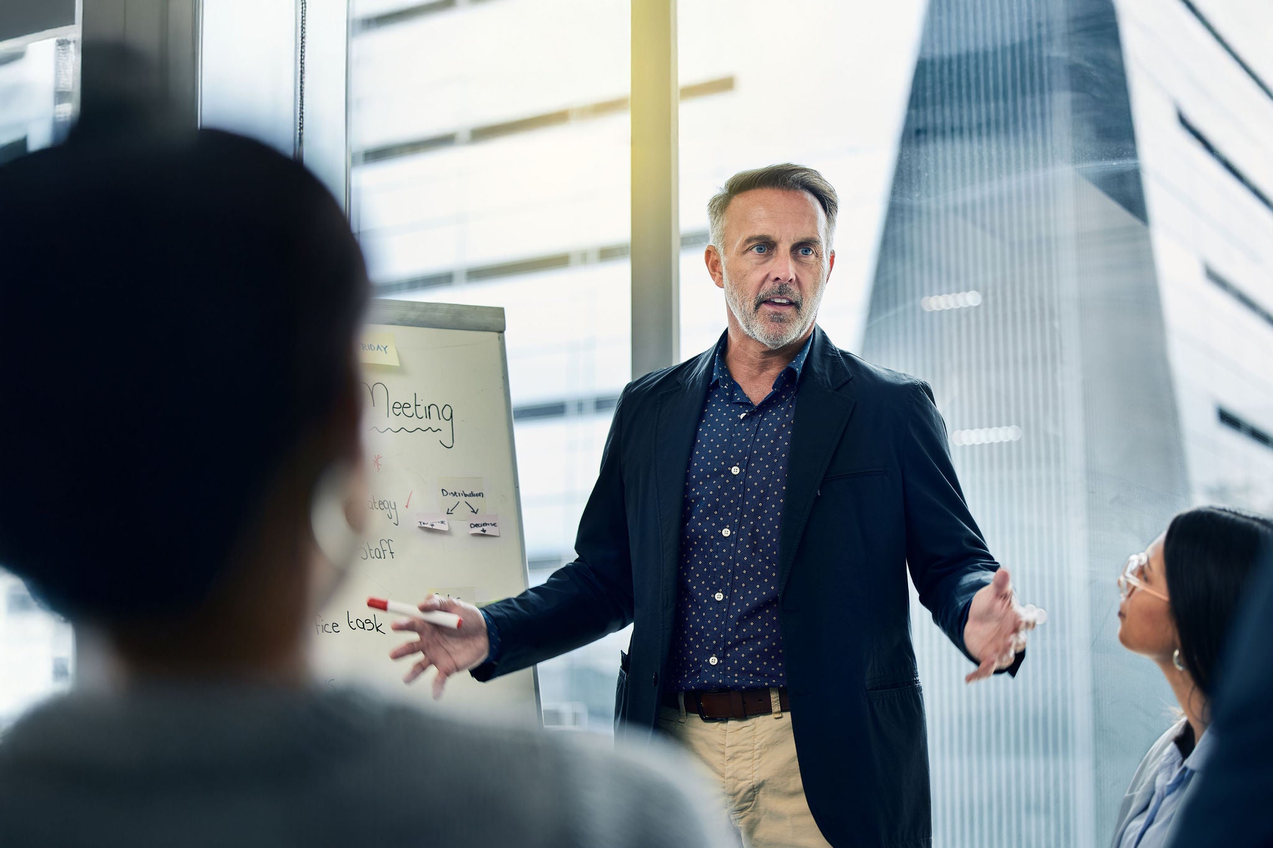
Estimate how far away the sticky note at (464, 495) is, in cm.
264.3
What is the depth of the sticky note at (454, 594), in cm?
259.2
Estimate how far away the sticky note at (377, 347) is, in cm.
266.4
